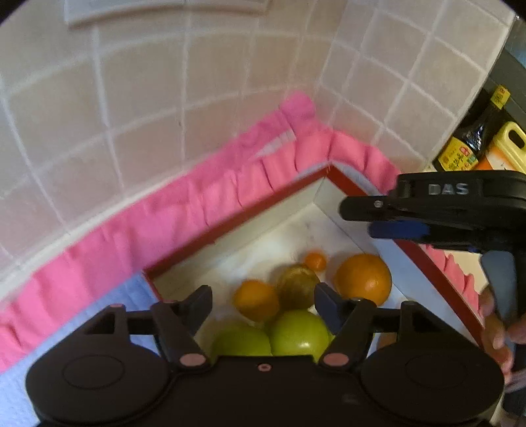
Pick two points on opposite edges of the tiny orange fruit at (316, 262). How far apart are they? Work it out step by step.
Physical size ~ 2.4 cm
Opposite edges: (308, 253), (324, 270)
Apparent size = sqrt((324 - 308)**2 + (270 - 253)**2) = 23 px
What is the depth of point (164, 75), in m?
0.161
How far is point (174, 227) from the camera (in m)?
0.233
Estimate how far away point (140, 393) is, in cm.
4.2
